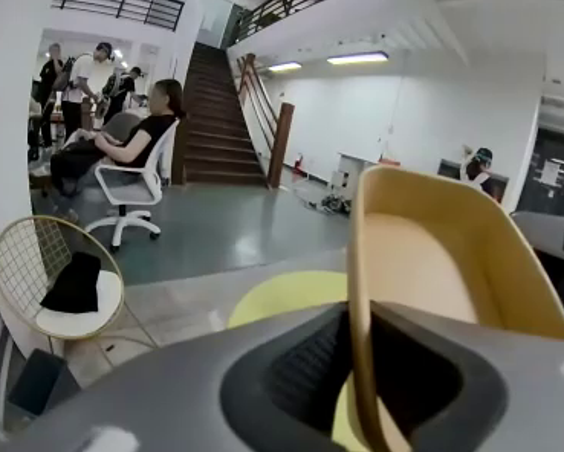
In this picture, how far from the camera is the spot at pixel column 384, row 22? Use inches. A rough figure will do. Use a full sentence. From where the picture was taken, the spot at pixel column 384, row 22 is about 71 inches away.
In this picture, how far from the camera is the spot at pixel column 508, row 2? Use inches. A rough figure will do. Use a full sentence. From where the picture was taken, the spot at pixel column 508, row 2 is about 26 inches away.
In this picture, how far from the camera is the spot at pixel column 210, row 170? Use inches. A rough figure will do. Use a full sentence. From where the picture was taken, the spot at pixel column 210, row 170 is about 125 inches away.
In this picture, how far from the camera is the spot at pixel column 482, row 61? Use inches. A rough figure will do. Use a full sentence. From where the picture was taken, the spot at pixel column 482, row 61 is about 67 inches away.
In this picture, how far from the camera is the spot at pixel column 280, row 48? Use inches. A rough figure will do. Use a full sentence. From where the picture was taken, the spot at pixel column 280, row 48 is about 141 inches away.
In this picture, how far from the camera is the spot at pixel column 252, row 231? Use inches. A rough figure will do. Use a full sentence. From where the picture was taken, the spot at pixel column 252, row 231 is about 83 inches away.
